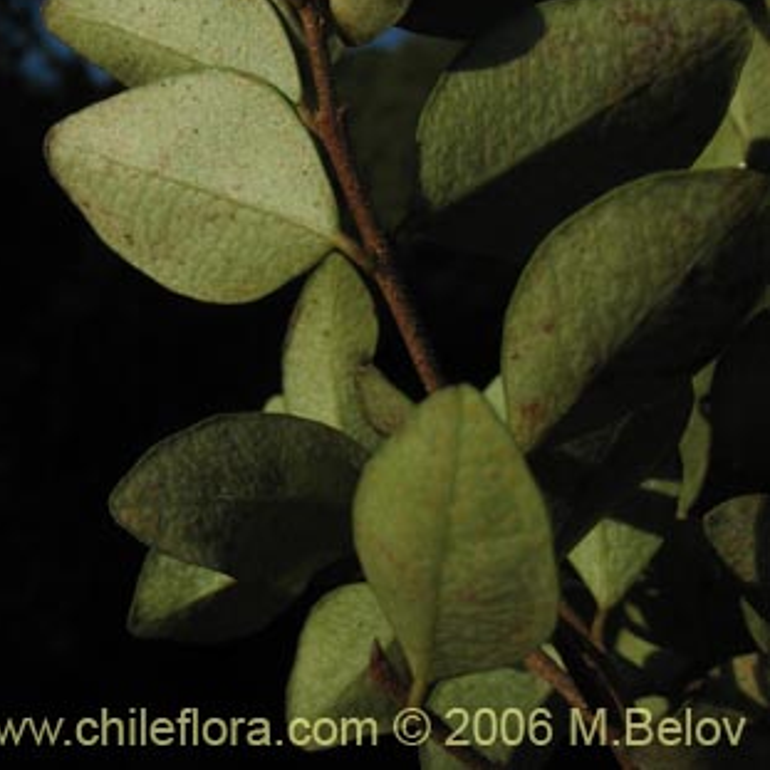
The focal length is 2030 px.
So how far away from us is the shadowed leaf at column 456, row 540 in this picture? A rough figure will do. 137 mm
So how far away from us is the green leaf at column 573, row 110 in this picture? A rough figure will do. 160 mm
So how far away from us is the branch at column 355, row 194 in this picture? A rough figure will do. 161 mm
So how far away from us is the point at column 268, row 169 in this picture? A rough figure will do. 166 mm
So how far away from us is the point at column 236, row 206 in this picture? A rough figure will do. 168 mm
So how far away from us is the point at column 454, row 152 in this picture? A rough figure will do. 164 mm
From this vantage point, how far off is the point at column 763, row 565? A rough figure will do. 163 mm
What's the 3D distance the green leaf at column 573, row 110 to the point at column 763, row 565? A rough figure will do. 40 mm
